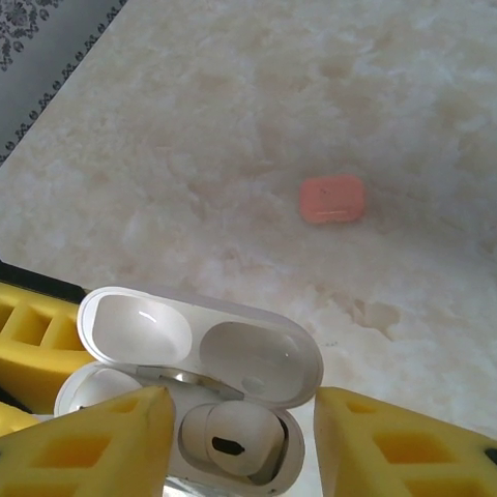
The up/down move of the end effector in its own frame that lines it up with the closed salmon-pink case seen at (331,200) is 4.7 cm down.
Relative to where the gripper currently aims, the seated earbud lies 0.2 cm to the left and 0.4 cm down.
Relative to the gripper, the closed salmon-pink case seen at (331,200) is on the right.
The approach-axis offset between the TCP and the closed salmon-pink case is 28.8 cm.
